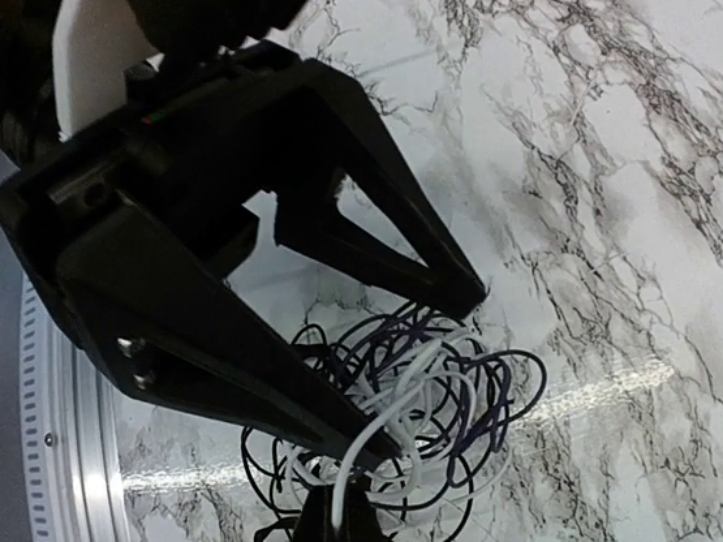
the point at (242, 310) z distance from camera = 8.5 cm.
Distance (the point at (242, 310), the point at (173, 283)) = 1.4 cm.
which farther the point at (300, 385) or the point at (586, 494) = The point at (586, 494).
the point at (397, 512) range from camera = 19.9 cm.
